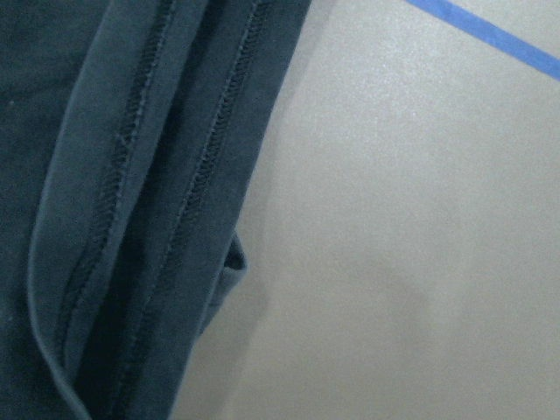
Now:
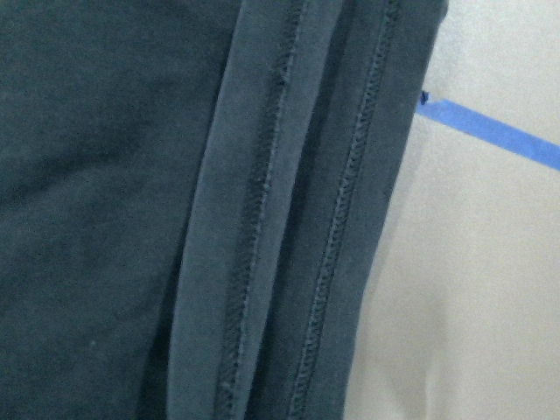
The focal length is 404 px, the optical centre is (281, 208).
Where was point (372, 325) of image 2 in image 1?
[278, 142]
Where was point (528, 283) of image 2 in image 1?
[430, 127]
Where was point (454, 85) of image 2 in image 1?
out of view
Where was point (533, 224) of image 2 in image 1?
[438, 76]
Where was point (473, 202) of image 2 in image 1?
[382, 48]
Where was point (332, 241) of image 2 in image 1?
[240, 47]
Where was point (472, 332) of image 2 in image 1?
[374, 164]
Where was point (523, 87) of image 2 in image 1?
out of view
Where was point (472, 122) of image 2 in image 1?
out of view
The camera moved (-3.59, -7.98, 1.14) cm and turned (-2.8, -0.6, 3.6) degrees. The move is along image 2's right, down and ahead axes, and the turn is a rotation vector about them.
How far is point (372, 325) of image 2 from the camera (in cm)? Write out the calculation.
Match in image 1: (278, 142)
Lens distortion: small
Corrected for the turn = (278, 142) rotated by (2.8, 0.6, -3.6) degrees = (277, 122)
Parallax in y = 122 - 325 = -203 px
Pixels from centre = 122 - 208 = -86 px
Depth = (focal length * move down - pixels from centre * move ahead) / parallax = (404 * (-7.98) - (-86) * 1.14) / (-203) = (-3223.92 - (-98.04)) / (-203) = -3125.88 / (-203) = 15.4 cm
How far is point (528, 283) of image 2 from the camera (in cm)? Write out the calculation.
Match in image 1: (430, 127)
Lens distortion: small
Corrected for the turn = (430, 127) rotated by (2.8, 0.6, -3.6) degrees = (431, 96)
Parallax in y = 96 - 283 = -187 px
Pixels from centre = 96 - 208 = -112 px
Depth = (focal length * move down - pixels from centre * move ahead) / parallax = (404 * (-7.98) - (-112) * 1.14) / (-187) = (-3223.92 - (-127.68)) / (-187) = -3096.24 / (-187) = 16.6 cm
